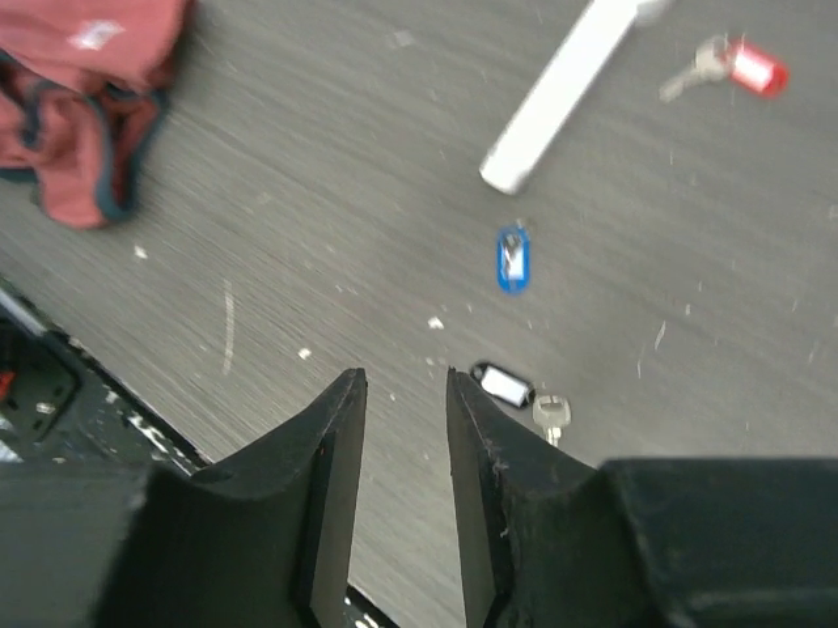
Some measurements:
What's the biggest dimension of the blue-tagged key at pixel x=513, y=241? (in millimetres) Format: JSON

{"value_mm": 50}

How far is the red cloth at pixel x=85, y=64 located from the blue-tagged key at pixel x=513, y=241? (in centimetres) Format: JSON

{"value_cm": 38.0}

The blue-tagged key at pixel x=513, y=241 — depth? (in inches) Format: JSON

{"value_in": 14.7}

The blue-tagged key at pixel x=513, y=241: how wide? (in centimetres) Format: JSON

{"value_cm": 2.3}

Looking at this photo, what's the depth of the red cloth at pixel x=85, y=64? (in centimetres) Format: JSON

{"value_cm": 42.1}

